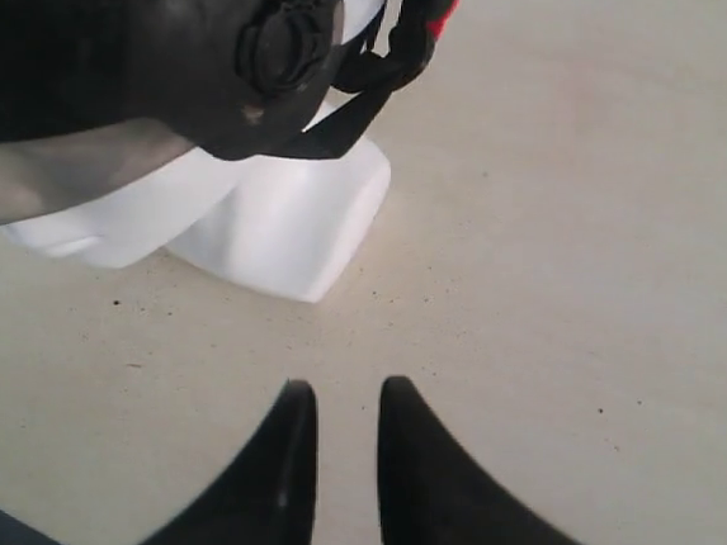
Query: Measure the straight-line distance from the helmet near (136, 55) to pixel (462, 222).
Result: 33.2 cm
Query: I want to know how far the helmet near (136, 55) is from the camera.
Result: 13.6 cm
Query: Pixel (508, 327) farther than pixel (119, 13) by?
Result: 29.0 cm
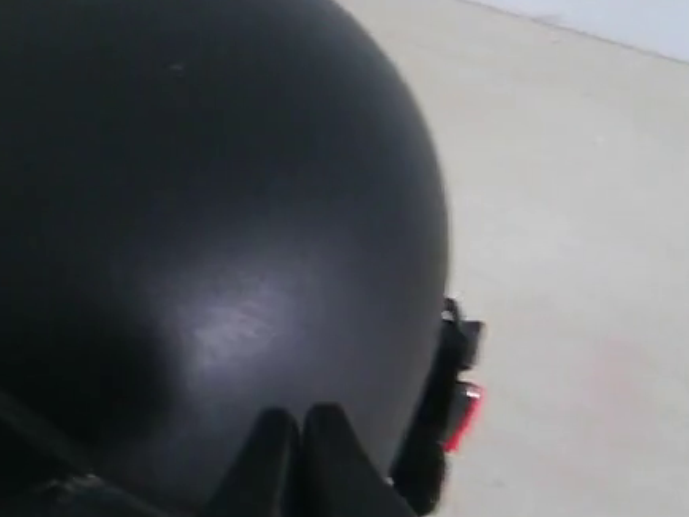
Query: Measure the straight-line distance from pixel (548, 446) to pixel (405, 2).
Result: 37.0 cm
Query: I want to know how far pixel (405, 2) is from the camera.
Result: 64.6 cm
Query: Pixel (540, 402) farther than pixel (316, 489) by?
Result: 40.2 cm
